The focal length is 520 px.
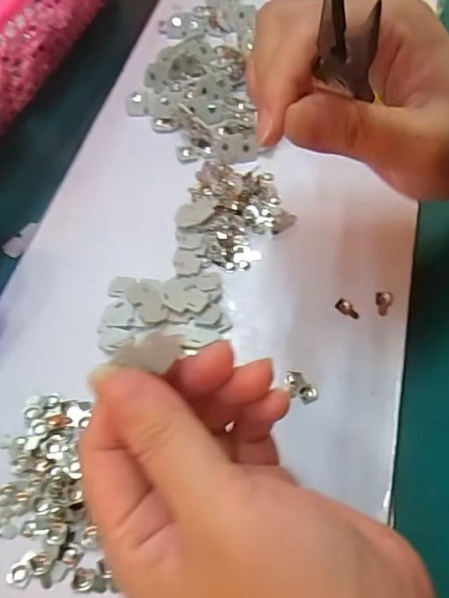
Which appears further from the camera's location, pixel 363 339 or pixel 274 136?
pixel 363 339

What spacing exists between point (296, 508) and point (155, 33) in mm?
363

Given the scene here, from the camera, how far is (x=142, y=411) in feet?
0.50

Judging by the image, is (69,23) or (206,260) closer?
(206,260)

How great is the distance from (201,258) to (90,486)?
149mm

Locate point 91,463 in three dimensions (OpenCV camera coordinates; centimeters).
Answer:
(-4.1, 5.1, 16.1)

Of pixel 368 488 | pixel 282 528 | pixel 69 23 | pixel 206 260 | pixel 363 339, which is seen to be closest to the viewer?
pixel 282 528

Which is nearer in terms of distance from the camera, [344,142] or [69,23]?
[344,142]

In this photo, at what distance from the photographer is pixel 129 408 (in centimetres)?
15.4

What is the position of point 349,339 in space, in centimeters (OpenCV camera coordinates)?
(6.2, 2.0, 25.2)

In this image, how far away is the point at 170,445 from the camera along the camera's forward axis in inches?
5.65

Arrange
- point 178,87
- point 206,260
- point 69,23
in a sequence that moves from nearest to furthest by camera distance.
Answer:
1. point 206,260
2. point 178,87
3. point 69,23

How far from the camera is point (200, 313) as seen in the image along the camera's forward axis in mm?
260

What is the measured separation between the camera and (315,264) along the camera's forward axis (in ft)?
0.92

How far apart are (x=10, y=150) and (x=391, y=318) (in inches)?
10.72

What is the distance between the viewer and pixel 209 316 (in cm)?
26.0

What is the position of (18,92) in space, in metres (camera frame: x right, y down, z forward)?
(-0.133, -0.133, 0.364)

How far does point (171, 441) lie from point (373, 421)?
12.0 cm

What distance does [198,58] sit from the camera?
367 millimetres

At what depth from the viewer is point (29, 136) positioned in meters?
0.38

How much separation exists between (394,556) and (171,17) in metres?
0.37

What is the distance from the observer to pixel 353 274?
0.898ft
